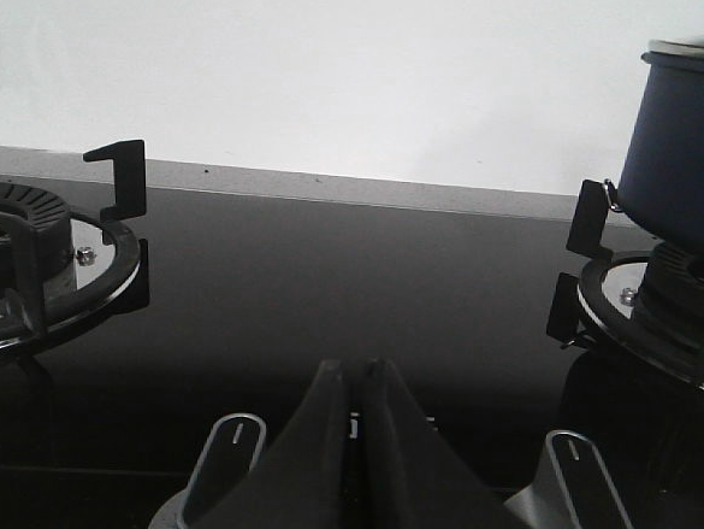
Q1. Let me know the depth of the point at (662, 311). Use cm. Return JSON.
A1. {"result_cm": 32}

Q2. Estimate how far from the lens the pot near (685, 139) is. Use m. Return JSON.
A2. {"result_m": 0.27}

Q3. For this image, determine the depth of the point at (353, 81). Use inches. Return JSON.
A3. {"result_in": 21}

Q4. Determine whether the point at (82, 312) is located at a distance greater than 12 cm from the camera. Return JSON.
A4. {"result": true}

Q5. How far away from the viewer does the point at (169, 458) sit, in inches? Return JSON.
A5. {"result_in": 9}

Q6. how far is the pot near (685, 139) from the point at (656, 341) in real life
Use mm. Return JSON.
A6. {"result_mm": 102}

